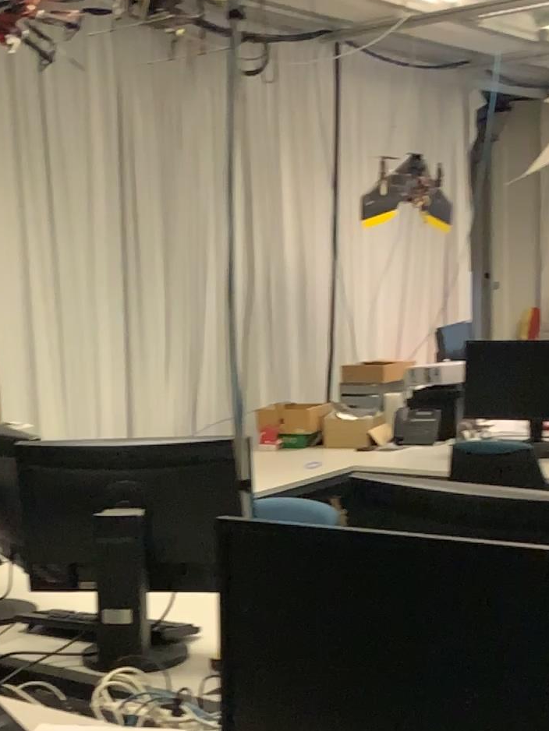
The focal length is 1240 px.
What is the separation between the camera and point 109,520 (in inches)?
107

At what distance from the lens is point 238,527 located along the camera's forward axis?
1.82 m

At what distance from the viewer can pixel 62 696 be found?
8.17ft

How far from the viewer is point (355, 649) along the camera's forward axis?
5.62 feet

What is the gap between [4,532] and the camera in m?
2.84

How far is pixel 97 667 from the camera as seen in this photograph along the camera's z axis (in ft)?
8.67

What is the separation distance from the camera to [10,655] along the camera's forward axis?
2.70 m

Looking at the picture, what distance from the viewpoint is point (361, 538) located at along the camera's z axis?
1.72 metres

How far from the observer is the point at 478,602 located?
1610mm
